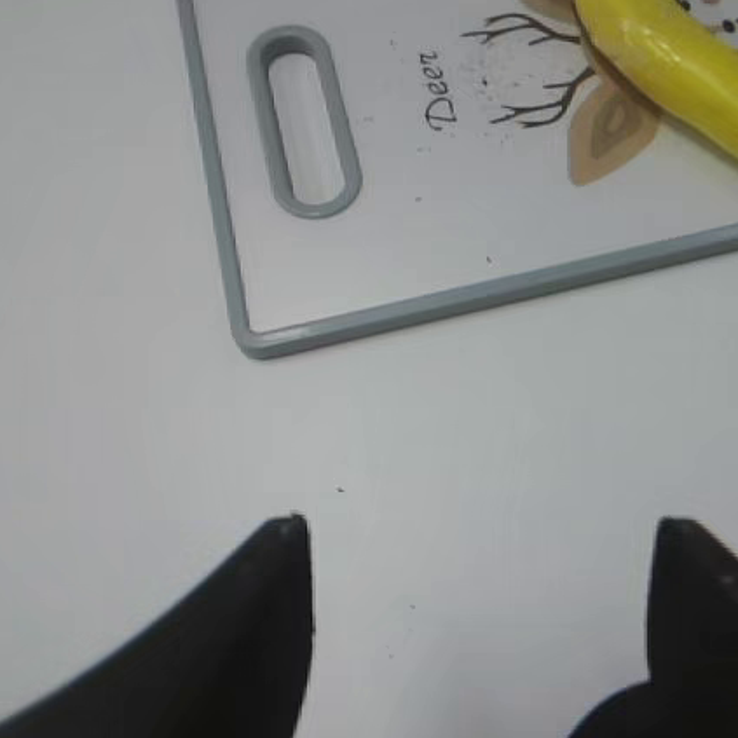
How distant is the banana from the gripper fingertips, in inches? Number only.
12.6
